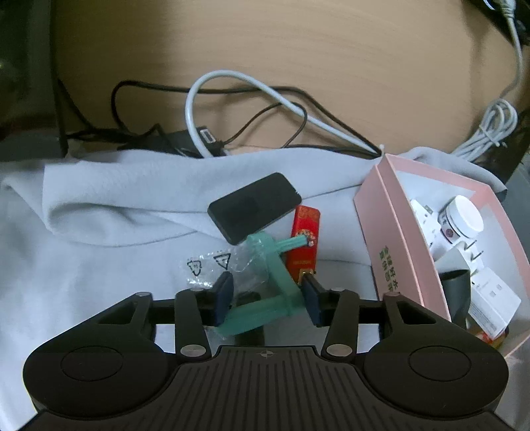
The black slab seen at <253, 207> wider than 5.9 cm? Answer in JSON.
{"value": false}
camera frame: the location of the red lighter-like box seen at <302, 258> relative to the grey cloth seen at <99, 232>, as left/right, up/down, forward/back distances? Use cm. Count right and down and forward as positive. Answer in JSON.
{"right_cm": 16.5, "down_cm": 1.9, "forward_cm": 1.4}
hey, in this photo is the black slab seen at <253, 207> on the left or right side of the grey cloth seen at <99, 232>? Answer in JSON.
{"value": "right"}
